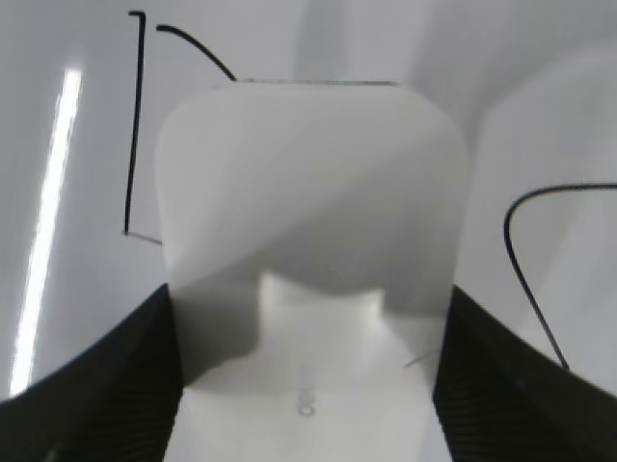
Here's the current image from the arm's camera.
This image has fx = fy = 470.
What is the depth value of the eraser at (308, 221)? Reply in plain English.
Around 9.5 cm.
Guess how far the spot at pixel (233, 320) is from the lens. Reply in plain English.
I'd estimate 10.3 cm.
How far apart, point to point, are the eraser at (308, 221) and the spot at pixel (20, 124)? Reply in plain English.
~16.1 cm
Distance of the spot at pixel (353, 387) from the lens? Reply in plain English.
Close to 10.6 cm.
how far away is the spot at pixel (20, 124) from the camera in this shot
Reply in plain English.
19.7 cm, roughly.
